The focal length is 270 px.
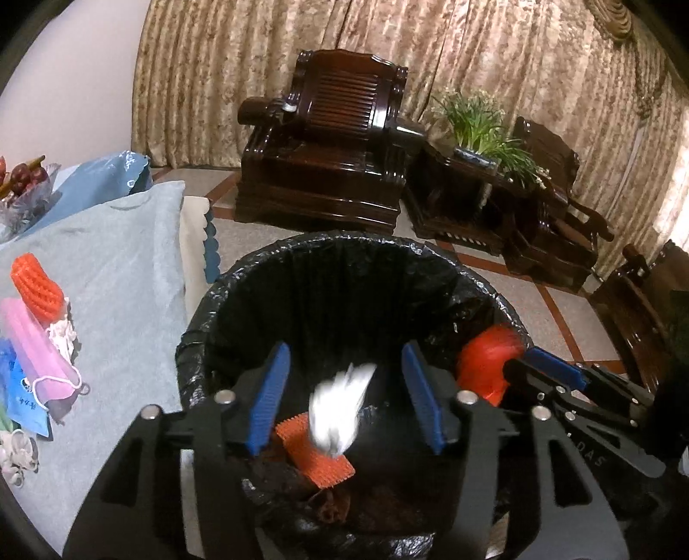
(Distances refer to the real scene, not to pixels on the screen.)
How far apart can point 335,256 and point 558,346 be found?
1.369 m

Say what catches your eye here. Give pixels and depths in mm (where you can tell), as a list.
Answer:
- black bag (345, 254): 318 mm
- plant (482, 125): 1153 mm
- orange foam net (319, 457)
- light blue cloth (121, 276): 227 mm
- blue wrapper (22, 401)
- pink mask (39, 353)

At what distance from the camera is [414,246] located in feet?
1.066

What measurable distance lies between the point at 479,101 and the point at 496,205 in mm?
753

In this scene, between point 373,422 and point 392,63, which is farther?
point 392,63

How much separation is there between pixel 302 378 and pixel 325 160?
41.37 inches

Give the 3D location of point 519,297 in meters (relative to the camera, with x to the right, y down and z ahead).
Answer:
(0.957, 0.083, 1.253)

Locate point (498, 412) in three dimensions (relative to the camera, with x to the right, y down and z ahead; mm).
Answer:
(48, 41, 66)

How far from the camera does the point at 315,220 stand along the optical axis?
1.392m

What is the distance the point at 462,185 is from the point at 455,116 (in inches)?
16.62

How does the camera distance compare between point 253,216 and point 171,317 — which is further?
point 253,216

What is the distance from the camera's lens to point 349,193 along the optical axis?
45.44 inches

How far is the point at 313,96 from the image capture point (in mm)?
1352

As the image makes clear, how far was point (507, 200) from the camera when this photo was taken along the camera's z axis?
1.450 meters

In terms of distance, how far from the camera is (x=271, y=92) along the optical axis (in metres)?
1.496

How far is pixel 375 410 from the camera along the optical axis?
38.5 centimetres

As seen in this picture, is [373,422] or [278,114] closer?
[373,422]

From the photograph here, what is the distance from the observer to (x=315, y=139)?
4.857 ft
